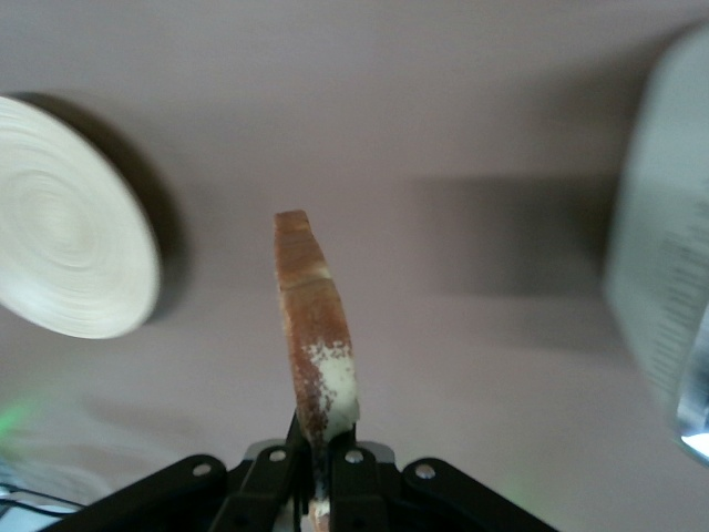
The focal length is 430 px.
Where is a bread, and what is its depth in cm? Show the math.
Location: (316, 355)
Edge pixels: (291, 373), (352, 364)
Size in the image = √((352 - 291)² + (373 - 364)²) = 62 px
Actual size ≈ 1.8 cm
Distance from the camera = focal length × actual size / size in the image = 430 × 1.8 / 62 = 12.5 cm
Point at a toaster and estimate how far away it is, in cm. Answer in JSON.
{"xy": [659, 244], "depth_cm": 26.9}
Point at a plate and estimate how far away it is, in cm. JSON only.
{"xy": [67, 249], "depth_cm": 52.2}
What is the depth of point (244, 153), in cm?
42.1
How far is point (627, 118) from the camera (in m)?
0.33
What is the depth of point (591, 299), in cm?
41.5
